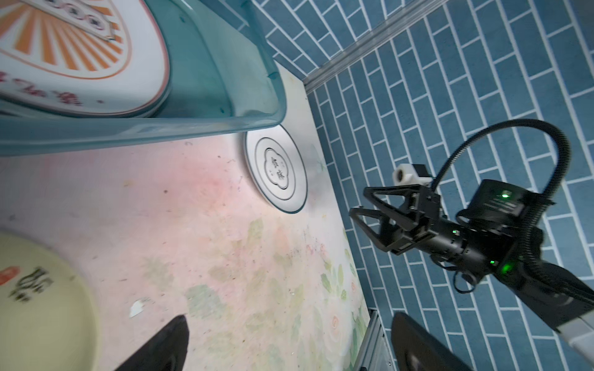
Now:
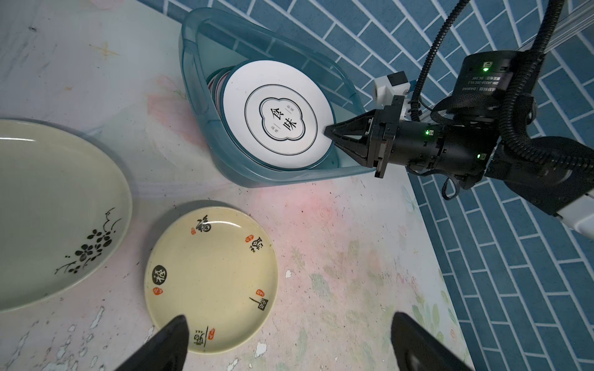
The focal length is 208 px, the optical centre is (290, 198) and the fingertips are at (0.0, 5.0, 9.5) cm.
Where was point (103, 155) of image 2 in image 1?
out of view
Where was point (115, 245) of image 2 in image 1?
out of view
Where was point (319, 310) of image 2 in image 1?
[203, 339]
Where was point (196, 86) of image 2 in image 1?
out of view
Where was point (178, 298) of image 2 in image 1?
out of view
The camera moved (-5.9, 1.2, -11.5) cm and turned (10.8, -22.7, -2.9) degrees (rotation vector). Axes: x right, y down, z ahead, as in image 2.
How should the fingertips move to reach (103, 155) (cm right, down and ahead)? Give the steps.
Same point in image 1: out of view, so can't triangulate
Depth by eye ≈ 21.4 cm
Right of the camera = (x − centre x) × depth ÷ focal length = (103 − 290) × 21.4 ÷ 208 = -19.2 cm
Down from the camera = (y − centre y) × depth ÷ focal length = (155 − 198) × 21.4 ÷ 208 = -4.4 cm
Offset = (right, down, depth) − fingertips = (-19.2, -4.4, 21.4) − (0.0, 5.0, 9.5) = (-19.2, -9.4, 11.9) cm
Between the fingers? no
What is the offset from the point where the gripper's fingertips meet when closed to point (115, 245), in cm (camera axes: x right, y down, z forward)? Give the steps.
Same point in image 1: out of view, so can't triangulate
Depth by eye ≈ 19.5 cm
Right of the camera ≈ -16.4 cm
Down from the camera ≈ 4.0 cm
Offset = (right, down, depth) − fingertips = (-16.4, 4.0, 19.5) − (0.0, 5.0, 9.5) = (-16.4, -1.0, 10.0) cm
Between the fingers? no
